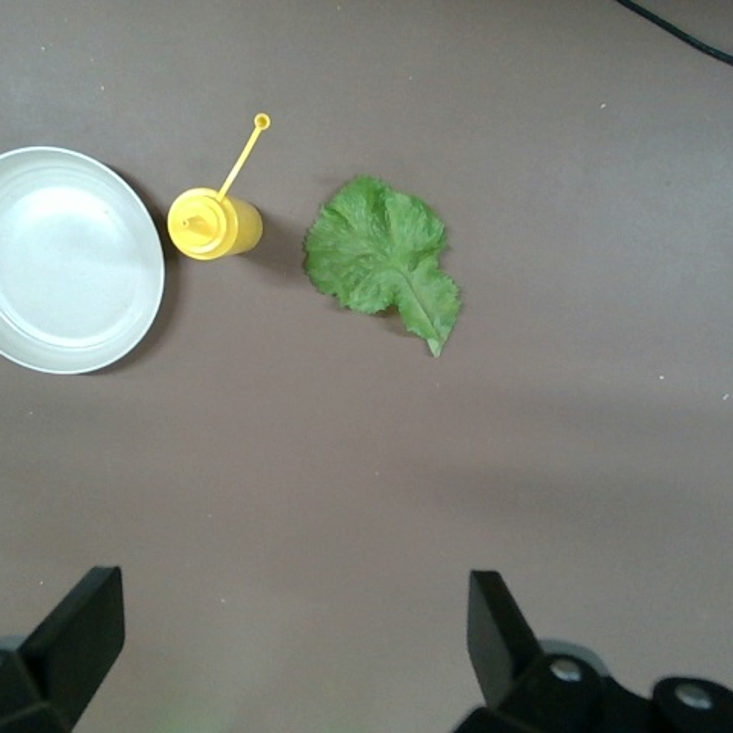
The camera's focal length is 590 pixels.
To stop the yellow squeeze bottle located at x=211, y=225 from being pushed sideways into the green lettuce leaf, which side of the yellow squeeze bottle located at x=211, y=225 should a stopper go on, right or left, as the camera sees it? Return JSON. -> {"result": "right"}
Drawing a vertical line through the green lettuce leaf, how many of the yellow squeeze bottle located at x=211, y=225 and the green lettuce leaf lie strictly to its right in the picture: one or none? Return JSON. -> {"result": "none"}
